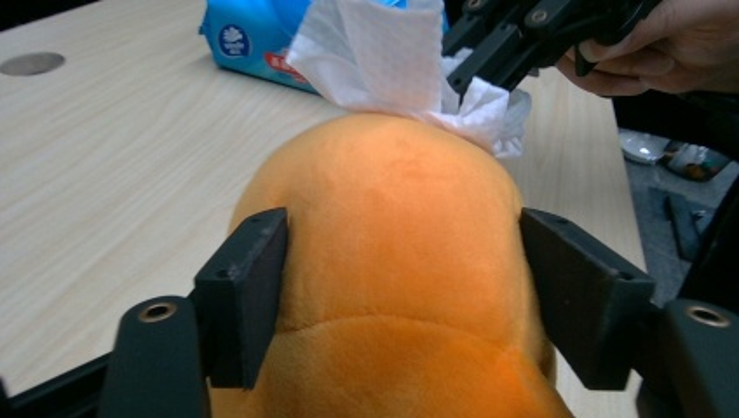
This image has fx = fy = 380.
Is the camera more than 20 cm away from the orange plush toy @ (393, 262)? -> No
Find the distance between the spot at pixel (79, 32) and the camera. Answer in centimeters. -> 39.2
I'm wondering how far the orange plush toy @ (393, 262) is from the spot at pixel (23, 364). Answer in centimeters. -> 18.2
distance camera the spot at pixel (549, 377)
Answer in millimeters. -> 83
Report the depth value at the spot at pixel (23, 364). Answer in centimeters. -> 16.1
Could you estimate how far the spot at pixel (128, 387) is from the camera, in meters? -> 0.048
